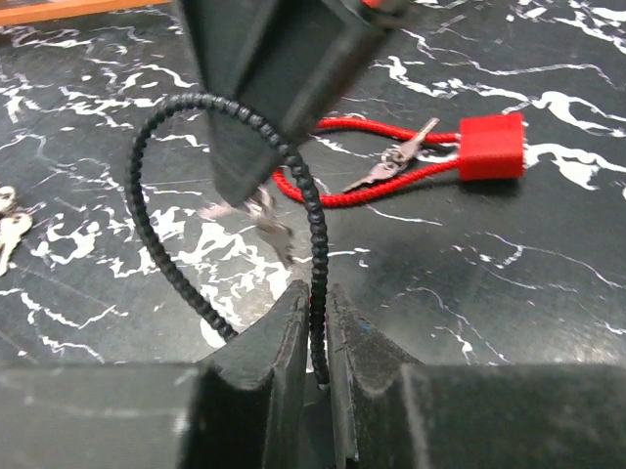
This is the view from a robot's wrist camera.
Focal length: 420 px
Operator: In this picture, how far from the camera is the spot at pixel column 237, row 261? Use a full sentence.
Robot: The spot at pixel column 237, row 261 is at a depth of 22.7 centimetres.
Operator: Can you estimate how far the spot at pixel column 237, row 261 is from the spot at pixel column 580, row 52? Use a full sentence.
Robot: In the real scene, the spot at pixel column 580, row 52 and the spot at pixel column 237, row 261 are separated by 24.1 centimetres, point to point.
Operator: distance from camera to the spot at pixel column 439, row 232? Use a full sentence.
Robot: The estimated depth of the spot at pixel column 439, row 232 from the camera is 21.0 centimetres.
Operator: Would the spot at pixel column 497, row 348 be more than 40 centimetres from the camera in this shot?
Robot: No
